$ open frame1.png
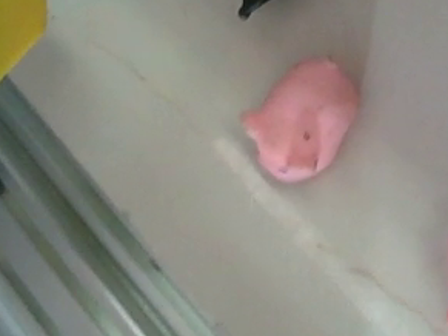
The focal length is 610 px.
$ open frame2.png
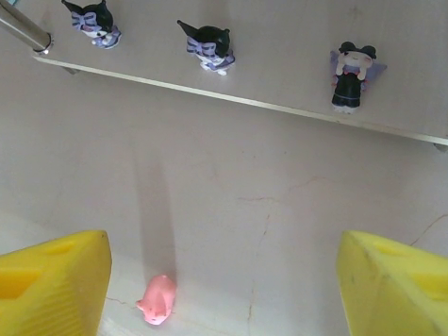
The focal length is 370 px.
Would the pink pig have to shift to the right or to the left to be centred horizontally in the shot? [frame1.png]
left
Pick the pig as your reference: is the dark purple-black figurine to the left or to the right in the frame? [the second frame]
right
